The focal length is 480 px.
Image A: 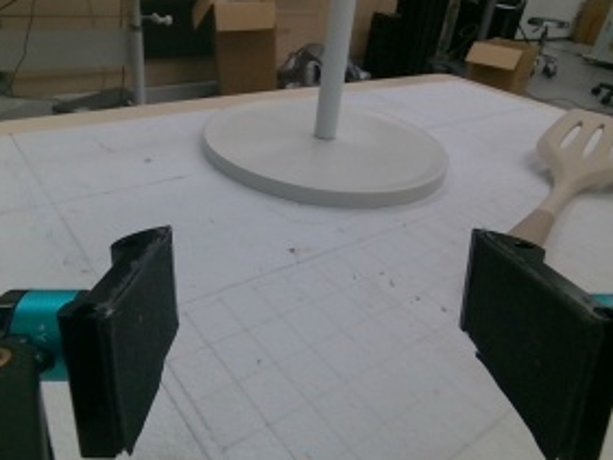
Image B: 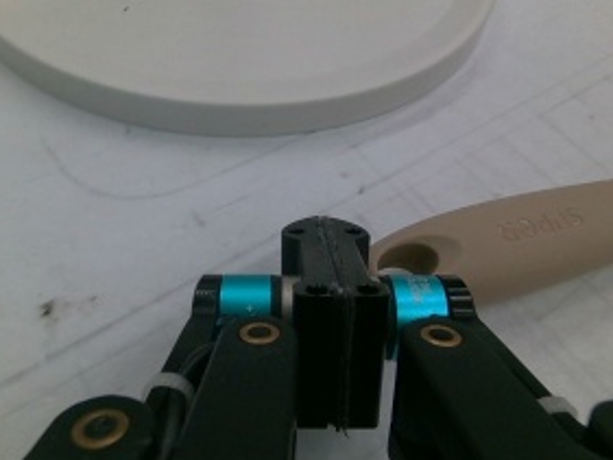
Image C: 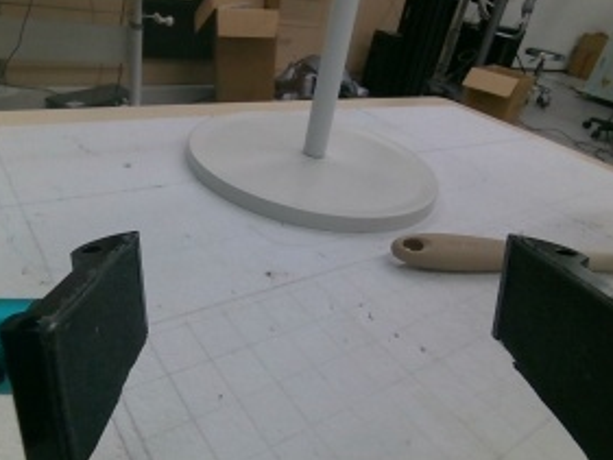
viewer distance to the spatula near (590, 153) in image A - 42.4cm
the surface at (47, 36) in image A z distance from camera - 173.1cm
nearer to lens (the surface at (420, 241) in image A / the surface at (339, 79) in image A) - The surface at (420, 241) in image A
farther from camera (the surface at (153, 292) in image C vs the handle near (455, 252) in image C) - The handle near (455, 252) in image C
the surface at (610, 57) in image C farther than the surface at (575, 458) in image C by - 393.2cm
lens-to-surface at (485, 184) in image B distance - 14.5cm
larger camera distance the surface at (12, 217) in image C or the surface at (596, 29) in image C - The surface at (596, 29) in image C
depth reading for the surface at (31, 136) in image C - 35.8cm
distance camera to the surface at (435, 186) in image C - 39.6cm
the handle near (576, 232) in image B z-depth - 12.3cm
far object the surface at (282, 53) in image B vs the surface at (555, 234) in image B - The surface at (282, 53) in image B
